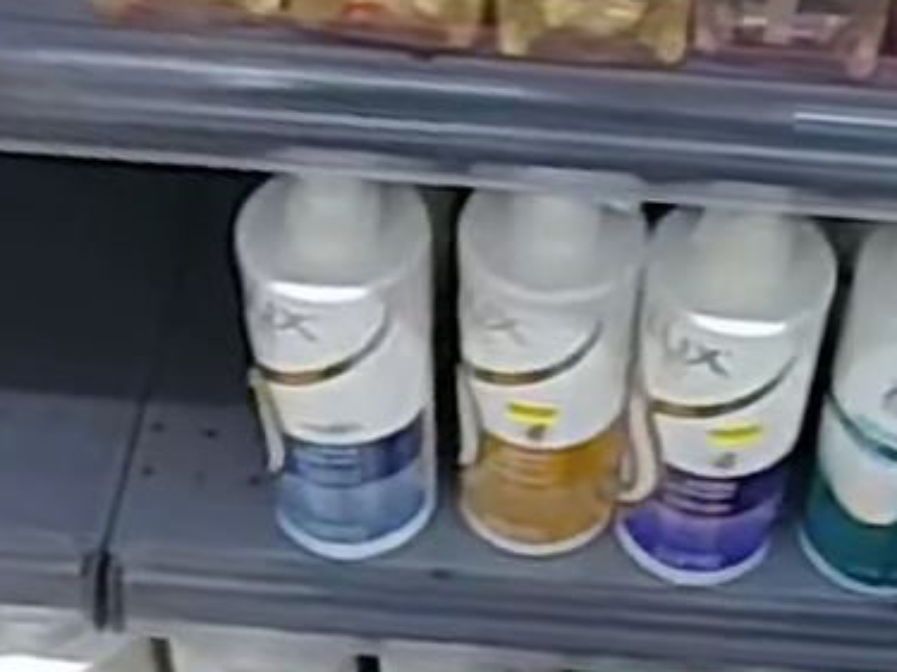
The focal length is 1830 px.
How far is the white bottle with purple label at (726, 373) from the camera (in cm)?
77.6
